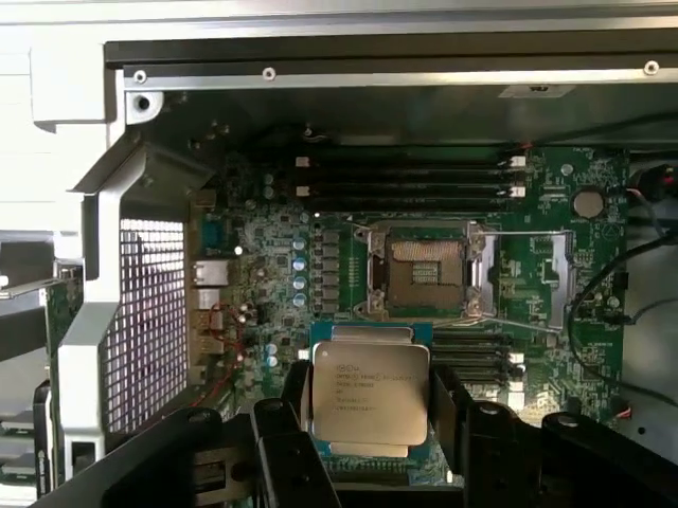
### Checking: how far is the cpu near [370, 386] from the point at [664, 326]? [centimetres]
~29.3 centimetres

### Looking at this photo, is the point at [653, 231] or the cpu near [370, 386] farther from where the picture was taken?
That's the point at [653, 231].

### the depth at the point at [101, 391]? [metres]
Somewhere near 0.165 metres.

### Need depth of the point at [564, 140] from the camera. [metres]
Roughly 0.282 metres.

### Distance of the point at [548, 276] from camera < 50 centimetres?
Yes

